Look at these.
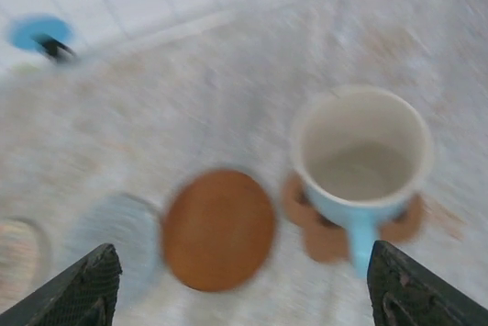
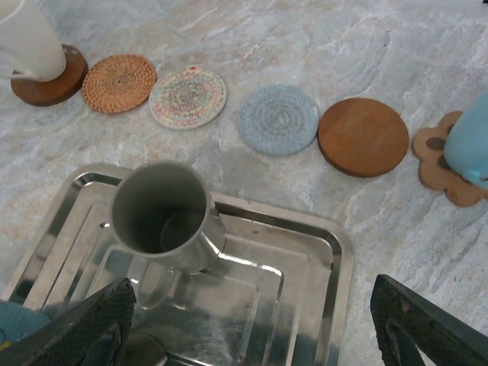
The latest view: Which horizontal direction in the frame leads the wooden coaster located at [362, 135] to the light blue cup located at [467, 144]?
Right
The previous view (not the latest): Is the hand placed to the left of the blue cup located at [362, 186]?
Yes
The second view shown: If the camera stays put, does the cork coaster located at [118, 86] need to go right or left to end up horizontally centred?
Right
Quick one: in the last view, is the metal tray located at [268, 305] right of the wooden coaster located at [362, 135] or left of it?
Left
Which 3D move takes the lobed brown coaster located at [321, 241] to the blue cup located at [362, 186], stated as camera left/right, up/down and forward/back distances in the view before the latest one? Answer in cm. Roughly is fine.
4 centimetres to the right, then 5 centimetres up, then 1 centimetre forward
